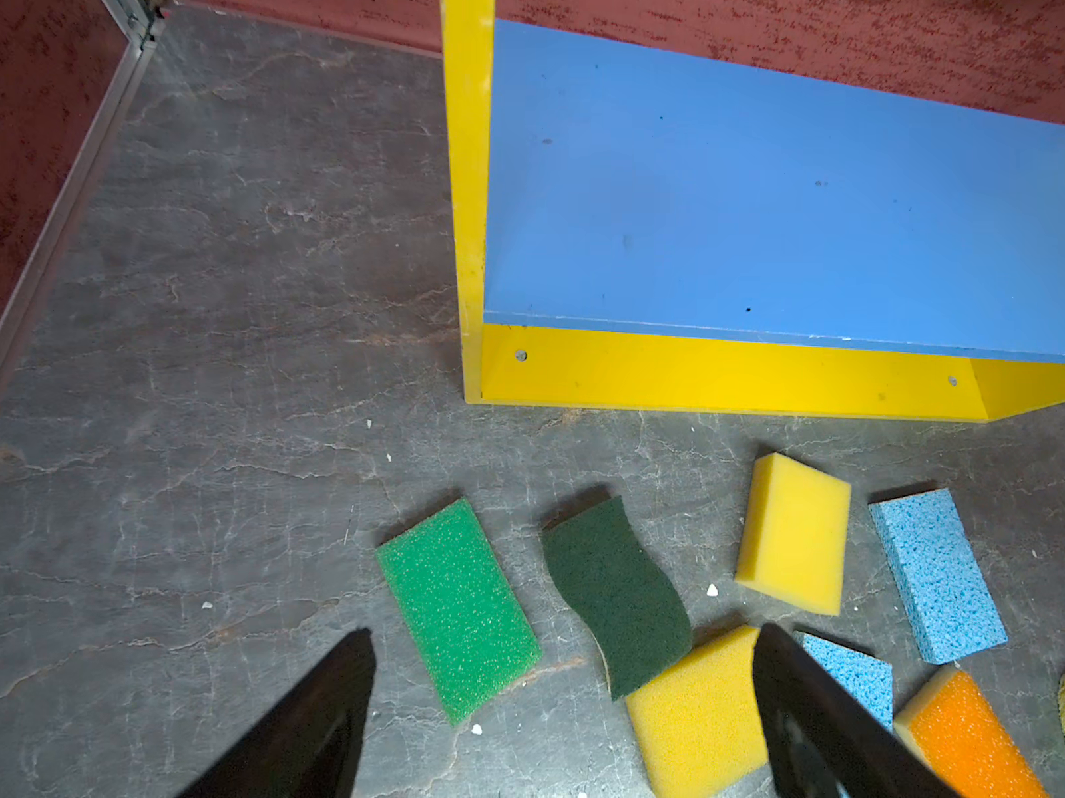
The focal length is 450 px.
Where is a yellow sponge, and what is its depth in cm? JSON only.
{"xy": [797, 517], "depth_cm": 34.9}
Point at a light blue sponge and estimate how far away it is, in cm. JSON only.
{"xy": [956, 624], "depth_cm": 36.5}
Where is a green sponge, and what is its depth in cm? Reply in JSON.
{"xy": [464, 616], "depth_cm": 29.4}
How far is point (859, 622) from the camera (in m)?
0.365
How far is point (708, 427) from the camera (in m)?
0.392
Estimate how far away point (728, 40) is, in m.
0.465
